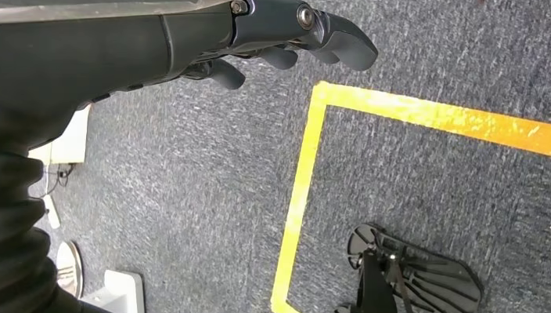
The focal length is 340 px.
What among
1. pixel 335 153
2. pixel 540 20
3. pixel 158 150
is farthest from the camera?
pixel 158 150

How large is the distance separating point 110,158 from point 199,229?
458 mm

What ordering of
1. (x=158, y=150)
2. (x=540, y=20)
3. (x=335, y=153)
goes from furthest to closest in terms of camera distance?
(x=158, y=150)
(x=335, y=153)
(x=540, y=20)

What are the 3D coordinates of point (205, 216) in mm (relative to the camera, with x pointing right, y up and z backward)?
(-182, -157, -892)

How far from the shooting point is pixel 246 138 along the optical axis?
78.2 centimetres

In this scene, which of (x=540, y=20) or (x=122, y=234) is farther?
(x=122, y=234)

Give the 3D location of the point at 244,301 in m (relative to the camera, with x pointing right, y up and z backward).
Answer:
(-0.075, -0.355, -0.838)

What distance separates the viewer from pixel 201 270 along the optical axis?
3.025 feet

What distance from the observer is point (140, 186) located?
105.5cm

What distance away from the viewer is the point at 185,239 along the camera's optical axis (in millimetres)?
948

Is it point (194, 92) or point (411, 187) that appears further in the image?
point (194, 92)

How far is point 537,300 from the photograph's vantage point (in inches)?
18.79

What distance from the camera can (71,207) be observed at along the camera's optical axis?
1.352 m

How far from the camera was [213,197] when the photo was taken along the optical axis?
86.7 centimetres

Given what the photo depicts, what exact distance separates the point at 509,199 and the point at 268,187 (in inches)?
17.78

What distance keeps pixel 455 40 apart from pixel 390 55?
102mm

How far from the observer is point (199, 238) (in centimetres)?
91.5

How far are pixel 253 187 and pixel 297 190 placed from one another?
117mm

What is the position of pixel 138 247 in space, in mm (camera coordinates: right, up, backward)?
(-439, -290, -1097)

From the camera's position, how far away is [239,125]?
79.1 centimetres

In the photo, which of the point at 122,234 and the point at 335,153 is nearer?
the point at 335,153

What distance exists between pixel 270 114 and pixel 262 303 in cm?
44.1

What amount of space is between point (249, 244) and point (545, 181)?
58.8cm
